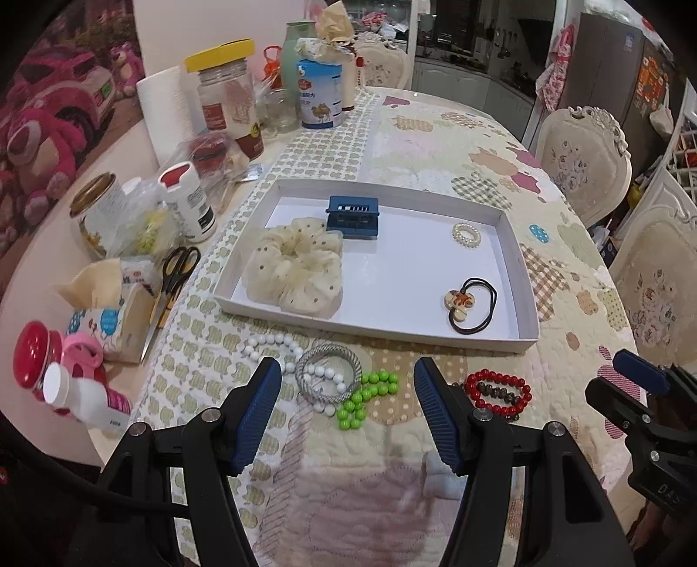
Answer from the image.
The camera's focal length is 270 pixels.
**If something is placed just left of the cream scrunchie in the picture, is it on the side of the cream scrunchie that faces the paper roll?**
Yes.

**Suppose a gust pushed the charm rightward in the camera's view. Would that bring it nearer to the blue hair clip side to side?**
No.

**An instruction says 'move ___ from the blue hair clip to reach the charm' in the camera's view. Which word would make it wrong, right or left?**
Left.

